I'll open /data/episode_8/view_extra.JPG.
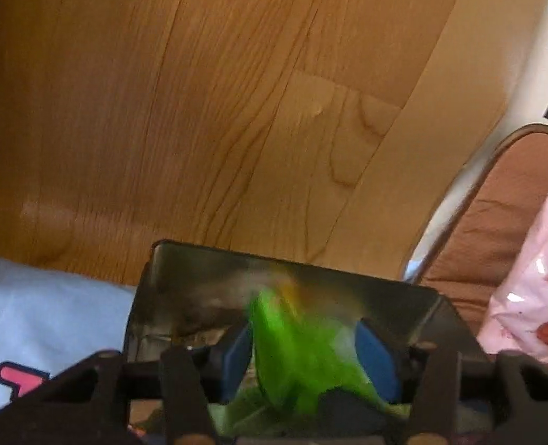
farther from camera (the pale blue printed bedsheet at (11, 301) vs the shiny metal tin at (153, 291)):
the pale blue printed bedsheet
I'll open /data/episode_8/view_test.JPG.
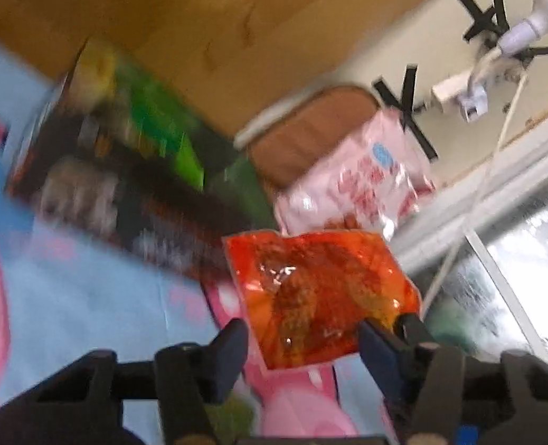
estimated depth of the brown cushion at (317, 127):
0.508 metres
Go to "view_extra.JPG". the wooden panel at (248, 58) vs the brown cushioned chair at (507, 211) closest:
the wooden panel
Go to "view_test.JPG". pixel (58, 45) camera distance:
0.326 metres
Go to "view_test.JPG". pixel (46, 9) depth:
0.297 metres
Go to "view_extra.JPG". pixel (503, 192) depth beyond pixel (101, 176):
0.051 metres
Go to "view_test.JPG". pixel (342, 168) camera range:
0.484 metres
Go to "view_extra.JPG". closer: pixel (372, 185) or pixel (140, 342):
pixel (140, 342)
